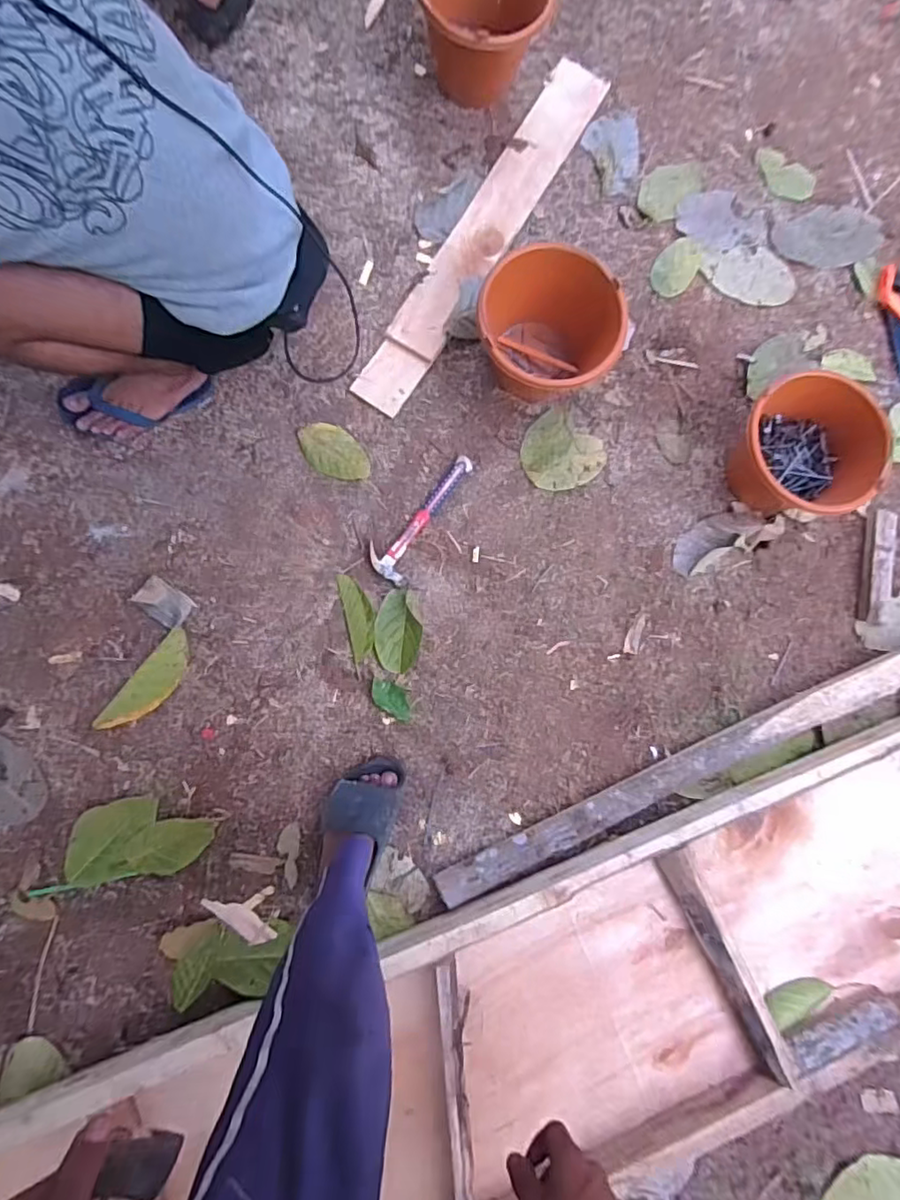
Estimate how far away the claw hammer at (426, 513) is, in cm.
107.1
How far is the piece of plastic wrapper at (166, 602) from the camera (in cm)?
101.3
